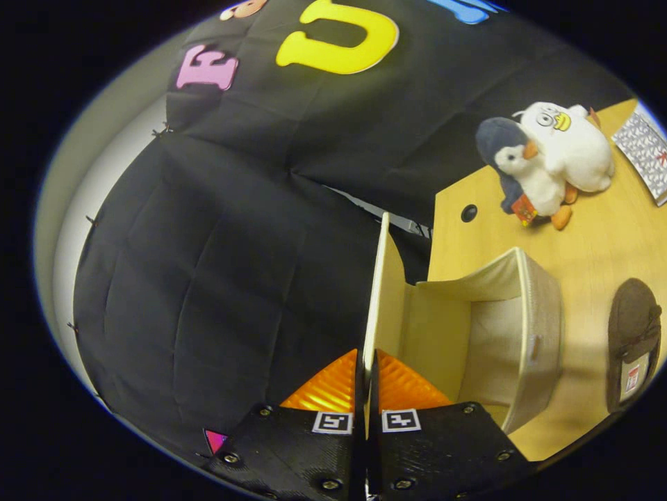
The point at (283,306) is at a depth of 79 cm.
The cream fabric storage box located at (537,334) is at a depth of 14 cm.
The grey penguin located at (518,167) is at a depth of 22 cm.
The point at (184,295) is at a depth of 68 cm.
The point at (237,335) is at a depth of 70 cm.
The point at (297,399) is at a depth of 8 cm.
